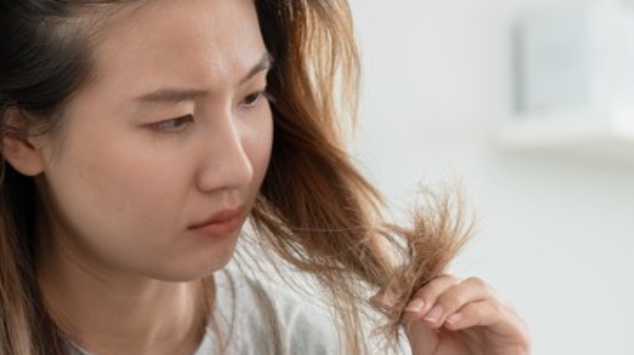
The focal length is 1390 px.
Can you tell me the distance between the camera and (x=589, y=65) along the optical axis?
2.32 metres

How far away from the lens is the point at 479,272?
7.57ft

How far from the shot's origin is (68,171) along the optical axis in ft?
3.74

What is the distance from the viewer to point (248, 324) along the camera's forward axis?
4.48 ft

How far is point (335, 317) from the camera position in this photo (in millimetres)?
1306

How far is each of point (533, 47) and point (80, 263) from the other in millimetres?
1354

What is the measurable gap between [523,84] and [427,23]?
0.26 m

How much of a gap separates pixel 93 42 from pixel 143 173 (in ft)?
0.36

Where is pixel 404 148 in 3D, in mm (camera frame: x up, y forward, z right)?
(46, 2222, 140)

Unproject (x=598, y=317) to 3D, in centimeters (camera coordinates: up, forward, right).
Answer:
(-26, 256, 51)

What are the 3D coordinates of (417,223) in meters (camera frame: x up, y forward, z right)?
(-0.04, 1.19, 0.09)

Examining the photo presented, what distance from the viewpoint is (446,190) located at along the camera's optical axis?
1242 millimetres

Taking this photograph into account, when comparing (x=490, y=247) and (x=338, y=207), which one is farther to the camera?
(x=490, y=247)

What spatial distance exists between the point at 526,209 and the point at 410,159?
300 mm

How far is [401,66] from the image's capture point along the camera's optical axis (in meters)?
2.23

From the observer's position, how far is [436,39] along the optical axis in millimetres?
2299

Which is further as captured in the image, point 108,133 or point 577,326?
point 577,326

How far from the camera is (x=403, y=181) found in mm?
2214

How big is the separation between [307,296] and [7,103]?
1.16 feet

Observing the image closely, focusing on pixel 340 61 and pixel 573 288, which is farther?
pixel 573 288

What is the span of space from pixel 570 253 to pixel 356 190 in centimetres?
129
